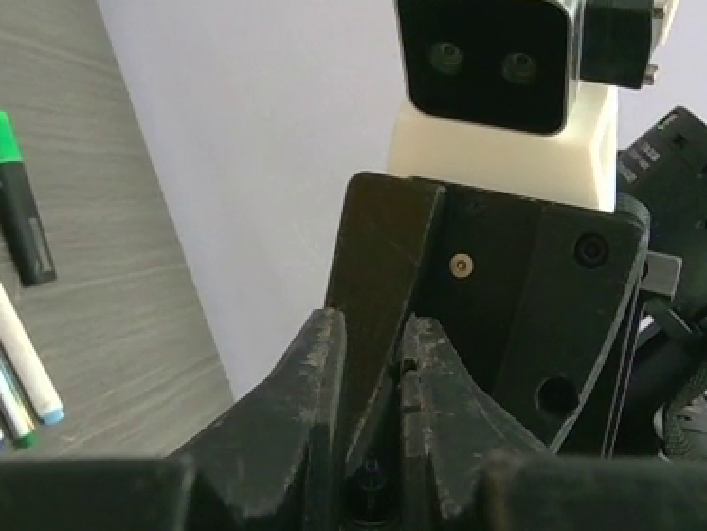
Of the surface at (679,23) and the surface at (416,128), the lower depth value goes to the surface at (416,128).
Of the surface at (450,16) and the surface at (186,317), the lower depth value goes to the surface at (450,16).
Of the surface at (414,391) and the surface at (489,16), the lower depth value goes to the surface at (414,391).
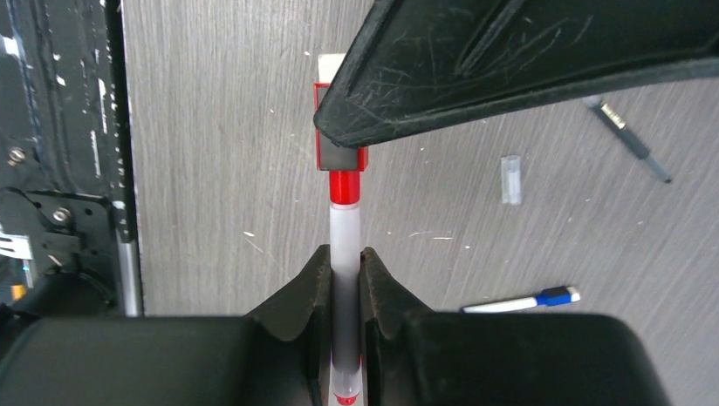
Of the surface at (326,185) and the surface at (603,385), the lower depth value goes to the surface at (603,385).
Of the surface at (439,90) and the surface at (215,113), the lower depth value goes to the surface at (439,90).
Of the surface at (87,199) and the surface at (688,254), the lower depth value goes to the surface at (87,199).
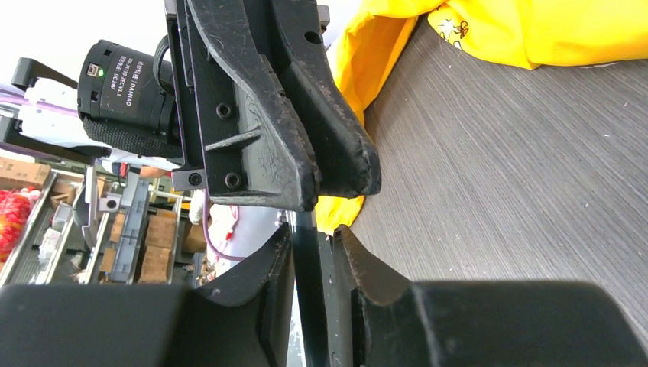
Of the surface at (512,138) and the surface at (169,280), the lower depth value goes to the surface at (512,138).
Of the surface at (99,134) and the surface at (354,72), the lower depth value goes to the surface at (99,134).
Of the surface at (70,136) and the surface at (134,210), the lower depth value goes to the surface at (70,136).
